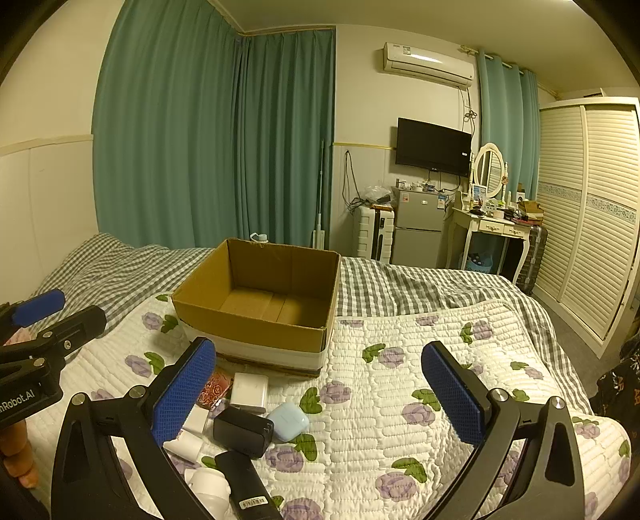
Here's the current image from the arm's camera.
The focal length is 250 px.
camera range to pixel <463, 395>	2.6 inches
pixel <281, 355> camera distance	12.4 inches
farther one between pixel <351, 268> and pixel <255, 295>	pixel <351, 268>
